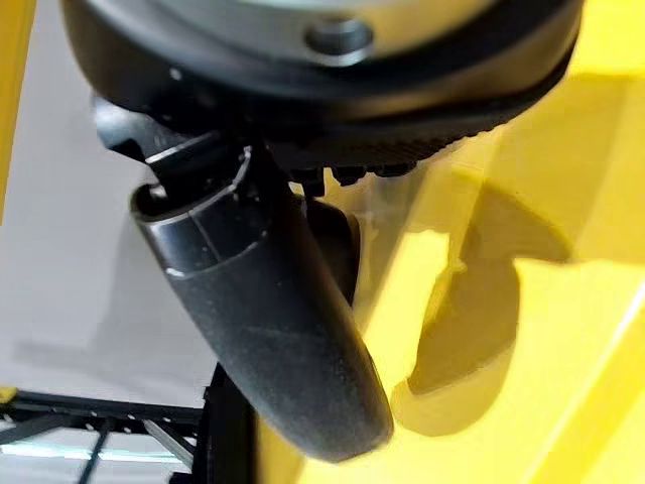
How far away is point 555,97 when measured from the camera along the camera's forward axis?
104 millimetres

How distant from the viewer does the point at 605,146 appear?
88mm

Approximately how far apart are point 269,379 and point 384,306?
10.6 cm

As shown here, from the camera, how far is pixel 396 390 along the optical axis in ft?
0.466

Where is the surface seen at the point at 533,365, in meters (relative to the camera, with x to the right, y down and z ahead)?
(0.066, 0.035, 0.093)

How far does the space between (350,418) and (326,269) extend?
0.130 feet

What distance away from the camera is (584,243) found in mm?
88

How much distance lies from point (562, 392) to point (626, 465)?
0.020 metres

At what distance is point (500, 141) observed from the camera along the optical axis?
121mm

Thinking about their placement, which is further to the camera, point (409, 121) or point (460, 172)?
point (460, 172)

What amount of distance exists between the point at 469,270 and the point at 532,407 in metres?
0.050

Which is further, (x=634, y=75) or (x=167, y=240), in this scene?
(x=634, y=75)

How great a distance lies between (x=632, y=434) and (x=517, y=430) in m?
0.029

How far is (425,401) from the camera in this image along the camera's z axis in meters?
0.125

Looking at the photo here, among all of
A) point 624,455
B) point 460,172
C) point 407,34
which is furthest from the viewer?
point 460,172

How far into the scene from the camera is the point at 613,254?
82mm

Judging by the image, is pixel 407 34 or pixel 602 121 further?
pixel 602 121

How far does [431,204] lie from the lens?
0.149 m

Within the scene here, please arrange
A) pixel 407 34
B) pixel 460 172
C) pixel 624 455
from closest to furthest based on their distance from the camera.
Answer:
pixel 407 34
pixel 624 455
pixel 460 172

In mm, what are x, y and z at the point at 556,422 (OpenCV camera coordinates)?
(67, 49, 84)

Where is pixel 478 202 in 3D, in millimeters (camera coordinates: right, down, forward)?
(65, -20, 124)

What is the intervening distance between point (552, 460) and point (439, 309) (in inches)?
2.33

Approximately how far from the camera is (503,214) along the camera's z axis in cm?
11.3
